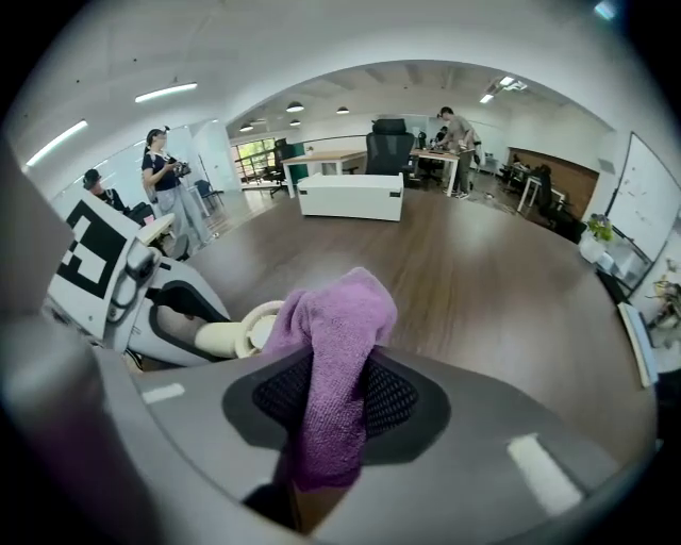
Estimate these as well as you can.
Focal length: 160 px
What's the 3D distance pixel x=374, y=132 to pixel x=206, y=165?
approximately 536 cm

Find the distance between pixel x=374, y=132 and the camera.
approximately 143 cm

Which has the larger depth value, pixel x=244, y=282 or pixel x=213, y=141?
pixel x=213, y=141

